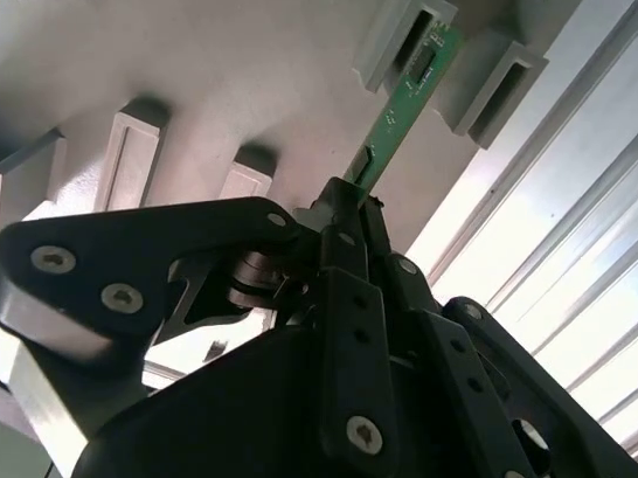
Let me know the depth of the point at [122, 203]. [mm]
Approximately 201 millimeters.
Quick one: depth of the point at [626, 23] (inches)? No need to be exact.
I'd say 7 inches.
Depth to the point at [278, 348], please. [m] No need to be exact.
Close to 0.08 meters.
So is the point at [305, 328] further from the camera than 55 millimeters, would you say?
Yes
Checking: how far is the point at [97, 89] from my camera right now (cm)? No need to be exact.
Roughly 18 centimeters from the viewpoint.
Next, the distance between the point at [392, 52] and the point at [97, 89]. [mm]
Around 116 millimeters.
